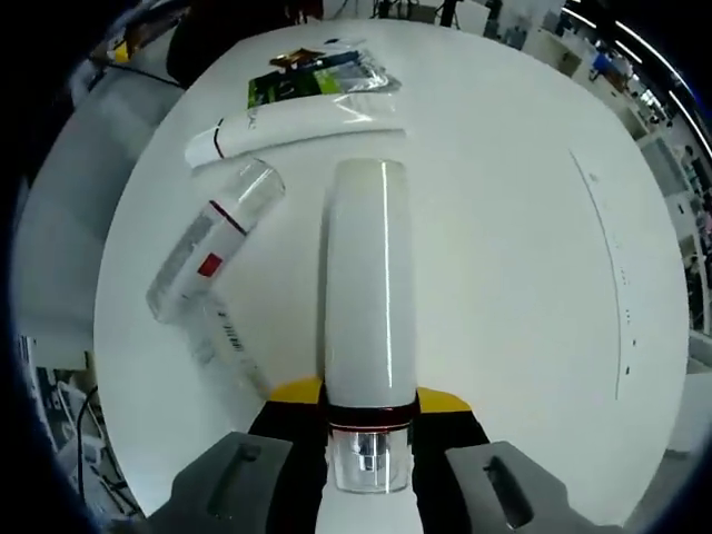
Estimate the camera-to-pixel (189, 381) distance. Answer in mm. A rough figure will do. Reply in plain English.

About 118 millimeters.

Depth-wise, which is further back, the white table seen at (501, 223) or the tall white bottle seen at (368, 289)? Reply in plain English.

I'd go with the white table.

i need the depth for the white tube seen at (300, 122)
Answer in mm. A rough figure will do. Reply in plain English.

145 millimeters from the camera.

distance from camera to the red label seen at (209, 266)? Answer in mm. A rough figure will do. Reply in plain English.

120 millimeters.

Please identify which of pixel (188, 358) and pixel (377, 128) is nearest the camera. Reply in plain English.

Pixel (188, 358), by the look of it.

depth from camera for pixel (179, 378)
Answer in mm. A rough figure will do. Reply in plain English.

Depth: 117 millimeters.

